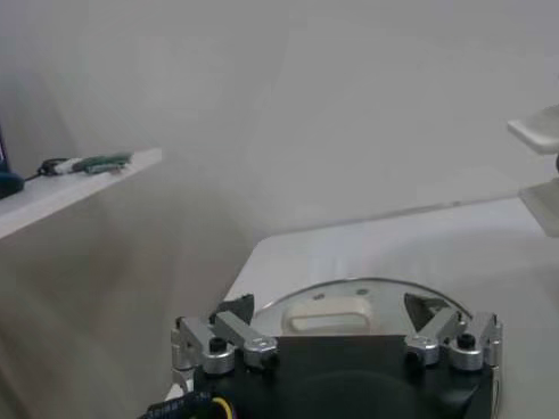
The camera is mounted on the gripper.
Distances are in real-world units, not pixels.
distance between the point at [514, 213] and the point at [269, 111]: 16.6 inches.
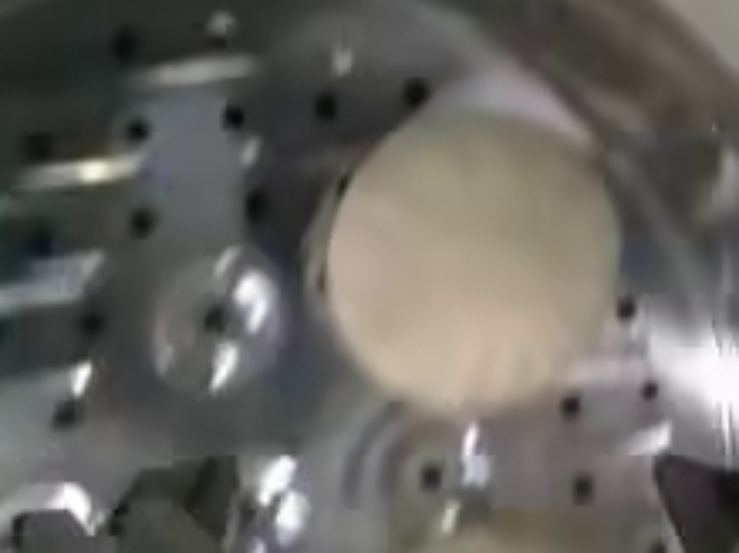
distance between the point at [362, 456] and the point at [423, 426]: 0.7 inches.
